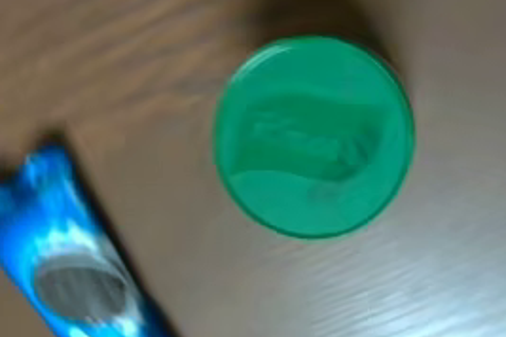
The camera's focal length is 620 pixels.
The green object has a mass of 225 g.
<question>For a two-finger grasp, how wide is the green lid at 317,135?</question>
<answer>6.4 cm.</answer>
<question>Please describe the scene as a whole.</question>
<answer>A circular green object with a faint raised design lies on a brown surface that reflects light towards the lower right. A glossy blue object with a grey oval patch enters the view from the lower left. The image is somewhat blurred.</answer>
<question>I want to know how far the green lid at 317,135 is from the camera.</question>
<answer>19.6 cm.</answer>
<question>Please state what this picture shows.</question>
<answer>The picture shows a round green object and part of a shiny blue object with a dark oval area, both on a brown surface.</answer>
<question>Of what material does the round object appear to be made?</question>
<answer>It appears to be made of plastic.</answer>
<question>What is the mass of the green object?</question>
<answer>225 g</answer>
